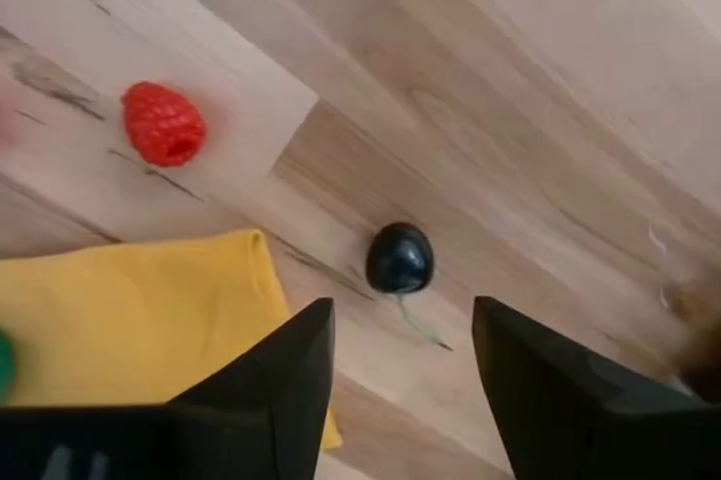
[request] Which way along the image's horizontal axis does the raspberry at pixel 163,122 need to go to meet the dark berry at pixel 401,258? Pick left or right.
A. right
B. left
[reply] A
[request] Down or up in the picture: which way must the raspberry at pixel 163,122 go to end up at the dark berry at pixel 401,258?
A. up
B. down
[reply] B
